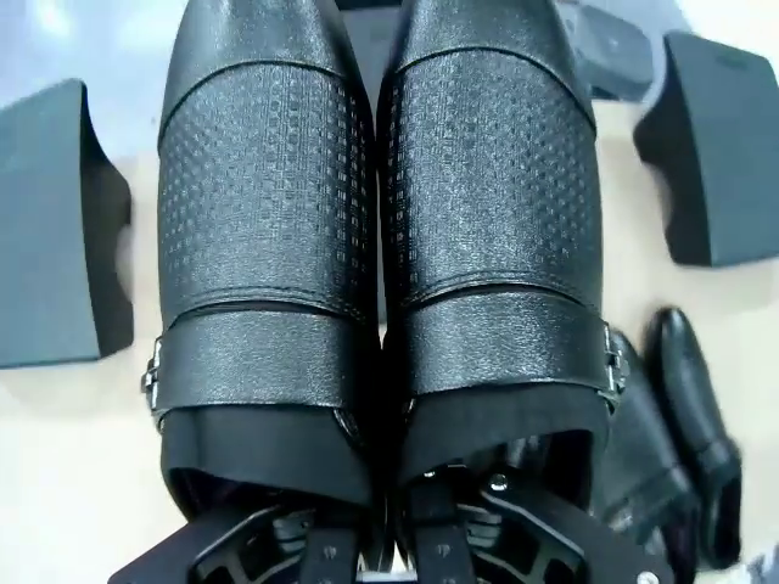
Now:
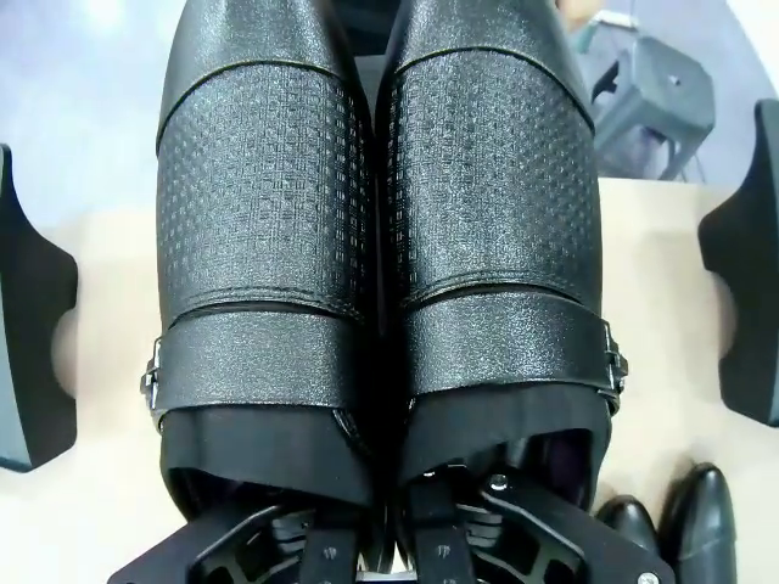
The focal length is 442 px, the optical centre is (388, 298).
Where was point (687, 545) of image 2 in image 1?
[667, 365]
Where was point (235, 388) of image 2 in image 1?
moved
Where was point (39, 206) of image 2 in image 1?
hidden
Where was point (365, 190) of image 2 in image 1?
moved
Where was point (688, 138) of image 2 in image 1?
[631, 92]
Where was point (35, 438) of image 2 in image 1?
[104, 332]
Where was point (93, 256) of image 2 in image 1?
[144, 180]
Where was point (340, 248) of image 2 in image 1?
moved
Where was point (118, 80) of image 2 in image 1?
[92, 77]
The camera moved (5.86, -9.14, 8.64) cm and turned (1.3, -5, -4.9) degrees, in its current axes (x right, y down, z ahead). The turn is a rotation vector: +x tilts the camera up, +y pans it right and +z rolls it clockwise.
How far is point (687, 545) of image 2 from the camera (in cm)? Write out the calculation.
Same point in image 1: (667, 365)
Lens distortion: too large to triangulate
Depth by eye ≈ 23.7 cm
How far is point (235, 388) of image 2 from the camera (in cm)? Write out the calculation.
Same point in image 1: it moved, so can't triangulate
Depth by eye ≈ 9.7 cm
